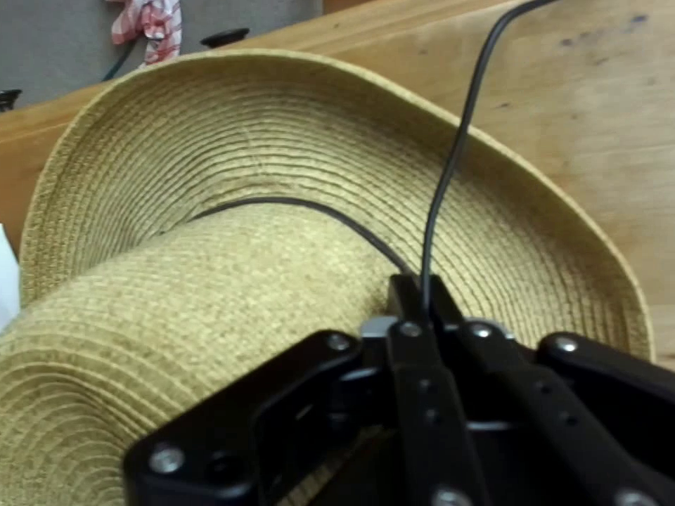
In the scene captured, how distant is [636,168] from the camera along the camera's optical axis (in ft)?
0.66

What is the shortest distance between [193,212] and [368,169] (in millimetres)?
83

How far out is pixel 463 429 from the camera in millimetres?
87

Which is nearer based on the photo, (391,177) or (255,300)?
(255,300)

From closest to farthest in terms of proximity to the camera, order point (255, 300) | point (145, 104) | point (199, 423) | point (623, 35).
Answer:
1. point (199, 423)
2. point (255, 300)
3. point (623, 35)
4. point (145, 104)

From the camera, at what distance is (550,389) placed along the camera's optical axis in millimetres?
98

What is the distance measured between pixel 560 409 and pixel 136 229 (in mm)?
215

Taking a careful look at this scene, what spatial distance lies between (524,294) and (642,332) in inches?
1.72

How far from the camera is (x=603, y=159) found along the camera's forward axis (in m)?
0.20

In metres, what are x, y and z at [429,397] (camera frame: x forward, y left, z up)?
(0.095, -0.017, -0.026)

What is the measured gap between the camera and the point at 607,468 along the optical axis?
7.6cm

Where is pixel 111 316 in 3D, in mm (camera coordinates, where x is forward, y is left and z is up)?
(131, 58, -16)

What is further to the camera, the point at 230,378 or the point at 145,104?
the point at 145,104

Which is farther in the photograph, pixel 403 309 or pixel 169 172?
pixel 169 172

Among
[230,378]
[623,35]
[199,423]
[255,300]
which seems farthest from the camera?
[623,35]

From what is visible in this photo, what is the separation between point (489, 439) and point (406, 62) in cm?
15.8

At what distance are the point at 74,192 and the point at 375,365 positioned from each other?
0.664ft

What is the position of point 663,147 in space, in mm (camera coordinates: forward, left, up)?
(196, -120, 39)

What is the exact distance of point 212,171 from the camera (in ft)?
0.74

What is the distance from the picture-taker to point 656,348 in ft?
0.74

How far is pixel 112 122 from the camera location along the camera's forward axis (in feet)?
0.77

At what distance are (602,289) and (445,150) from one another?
0.08 meters

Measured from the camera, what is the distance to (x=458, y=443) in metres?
0.08
